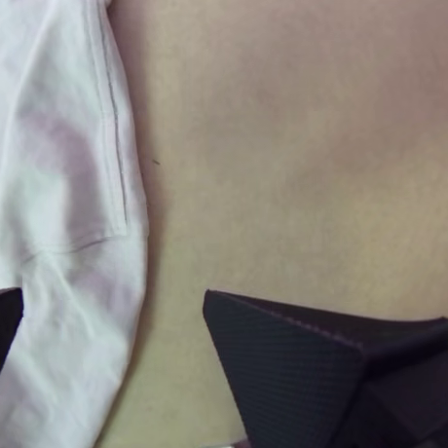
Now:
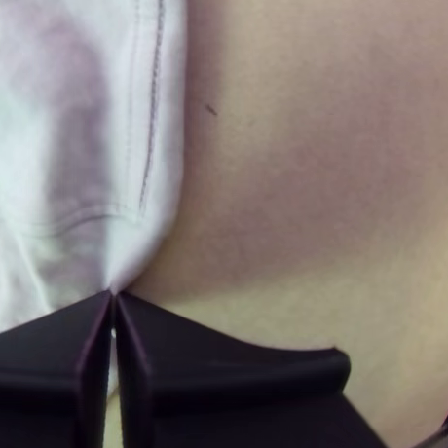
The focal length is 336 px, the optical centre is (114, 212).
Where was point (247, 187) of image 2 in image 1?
[187, 206]
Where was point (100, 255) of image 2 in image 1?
[106, 266]
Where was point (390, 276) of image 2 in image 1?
[314, 248]
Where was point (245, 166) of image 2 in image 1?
[183, 193]
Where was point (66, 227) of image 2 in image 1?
[80, 246]
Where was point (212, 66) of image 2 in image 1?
[152, 135]
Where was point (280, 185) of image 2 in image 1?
[208, 201]
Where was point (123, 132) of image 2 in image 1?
[104, 186]
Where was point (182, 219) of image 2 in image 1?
[150, 234]
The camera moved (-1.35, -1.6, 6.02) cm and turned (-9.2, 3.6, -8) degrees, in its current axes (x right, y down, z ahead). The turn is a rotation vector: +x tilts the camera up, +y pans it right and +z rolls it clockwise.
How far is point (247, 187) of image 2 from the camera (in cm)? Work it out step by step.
In image 1: (187, 206)
Lens distortion: too large to triangulate
Estimated depth: about 9.4 cm
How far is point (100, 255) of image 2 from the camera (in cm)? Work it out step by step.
In image 1: (106, 266)
Lens distortion: small
Without the rotation = (106, 266) rotated by (9.2, -3.6, 8) degrees = (81, 209)
Shift in y = 209 - 255 = -46 px
Pixels from centre = 209 - 212 = -3 px
Depth = (focal length * move down - pixels from centre * move ahead) / shift = (336 * (-1.6) - (-3) * 6.02) / (-46) = (-537.6 - (-18.06)) / (-46) = -519.54 / (-46) = 11.3 cm
